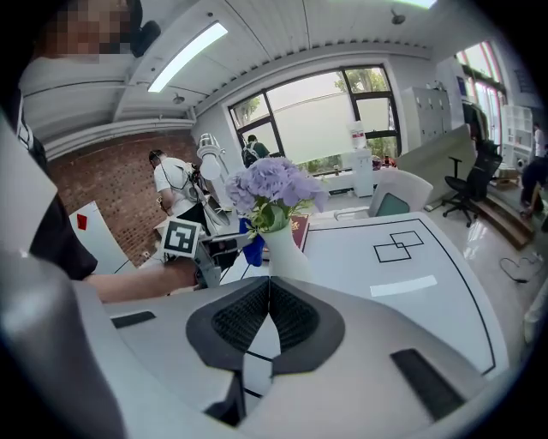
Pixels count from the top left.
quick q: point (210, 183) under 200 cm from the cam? no
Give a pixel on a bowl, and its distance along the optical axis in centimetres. No bowl in view, so I can't say.
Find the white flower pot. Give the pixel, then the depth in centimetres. (284, 253), 21.5 cm
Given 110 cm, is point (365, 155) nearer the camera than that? no
